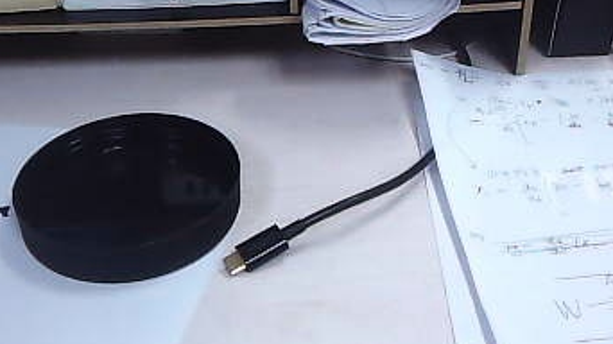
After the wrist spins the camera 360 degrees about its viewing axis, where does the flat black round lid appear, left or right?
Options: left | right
left
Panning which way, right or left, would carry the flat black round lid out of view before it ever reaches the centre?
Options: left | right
right
